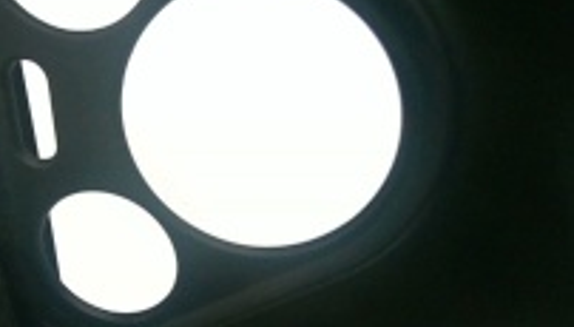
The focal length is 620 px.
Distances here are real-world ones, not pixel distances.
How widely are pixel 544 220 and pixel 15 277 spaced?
6.6 centimetres

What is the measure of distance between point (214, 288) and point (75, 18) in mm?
360

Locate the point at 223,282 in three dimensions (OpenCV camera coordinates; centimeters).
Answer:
(-0.8, 1.5, 7.7)

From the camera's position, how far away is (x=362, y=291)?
77 mm

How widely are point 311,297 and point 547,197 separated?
30 millimetres

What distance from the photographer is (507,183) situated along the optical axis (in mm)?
73

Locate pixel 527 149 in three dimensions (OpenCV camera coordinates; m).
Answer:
(0.027, -0.001, 0.072)

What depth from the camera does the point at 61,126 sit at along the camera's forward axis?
0.072 m

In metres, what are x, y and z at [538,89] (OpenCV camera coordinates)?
(0.027, -0.008, 0.070)

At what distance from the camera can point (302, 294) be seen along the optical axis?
0.251ft

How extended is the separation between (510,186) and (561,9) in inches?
0.76

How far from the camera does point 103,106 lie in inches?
2.83

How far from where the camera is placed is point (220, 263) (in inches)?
3.00

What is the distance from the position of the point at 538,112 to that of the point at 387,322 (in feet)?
0.099

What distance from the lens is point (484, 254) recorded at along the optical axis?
0.076 m

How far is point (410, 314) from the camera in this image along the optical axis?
0.255ft

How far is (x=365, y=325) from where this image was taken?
0.078m
